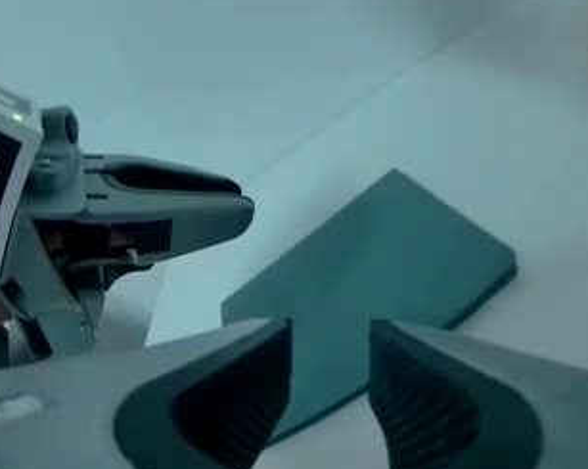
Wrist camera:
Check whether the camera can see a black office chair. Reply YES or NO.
NO
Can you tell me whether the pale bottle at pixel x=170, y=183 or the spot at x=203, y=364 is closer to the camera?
can't see any pale bottle
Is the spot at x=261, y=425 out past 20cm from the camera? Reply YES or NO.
NO
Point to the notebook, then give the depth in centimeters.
x=384, y=257, 21.8cm
